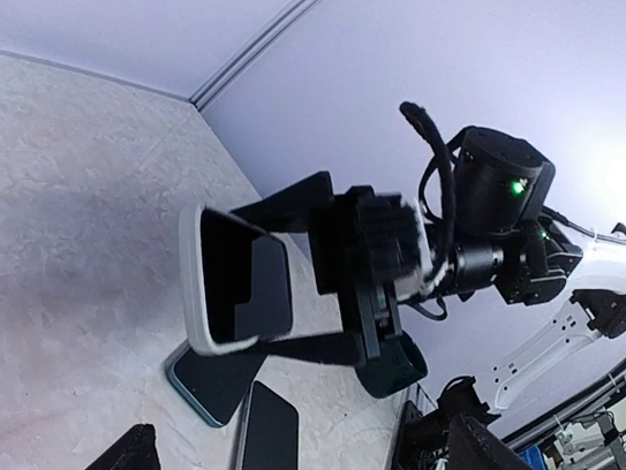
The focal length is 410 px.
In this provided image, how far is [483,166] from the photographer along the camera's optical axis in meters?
0.253

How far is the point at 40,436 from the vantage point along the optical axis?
19.1 cm

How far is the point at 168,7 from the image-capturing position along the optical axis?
1.820 feet

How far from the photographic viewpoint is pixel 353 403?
53.9 cm

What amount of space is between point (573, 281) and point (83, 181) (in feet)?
1.639

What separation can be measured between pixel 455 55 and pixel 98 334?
74.3 centimetres

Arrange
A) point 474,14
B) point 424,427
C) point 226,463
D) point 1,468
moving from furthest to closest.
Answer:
point 474,14 > point 424,427 > point 226,463 > point 1,468

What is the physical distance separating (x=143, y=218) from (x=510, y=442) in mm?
840

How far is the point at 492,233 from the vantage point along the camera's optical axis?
0.276m

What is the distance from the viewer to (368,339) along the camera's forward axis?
22.6 centimetres

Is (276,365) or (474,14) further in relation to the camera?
(474,14)

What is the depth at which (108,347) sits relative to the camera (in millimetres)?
284

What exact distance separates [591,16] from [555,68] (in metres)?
0.157

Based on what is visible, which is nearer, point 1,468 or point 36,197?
point 1,468

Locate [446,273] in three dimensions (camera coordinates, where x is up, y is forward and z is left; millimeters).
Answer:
(-27, 277, -95)

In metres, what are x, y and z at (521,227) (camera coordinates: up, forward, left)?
(0.006, 0.277, -0.156)

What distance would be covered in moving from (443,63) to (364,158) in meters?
0.245

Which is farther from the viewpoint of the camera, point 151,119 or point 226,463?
point 151,119

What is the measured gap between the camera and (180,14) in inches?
23.12

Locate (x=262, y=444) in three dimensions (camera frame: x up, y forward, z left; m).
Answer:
(-0.192, 0.339, 0.046)

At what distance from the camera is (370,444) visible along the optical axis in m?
0.498

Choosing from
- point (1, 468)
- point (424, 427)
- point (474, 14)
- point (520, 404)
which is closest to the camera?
point (1, 468)

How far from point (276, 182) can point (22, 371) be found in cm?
67.2
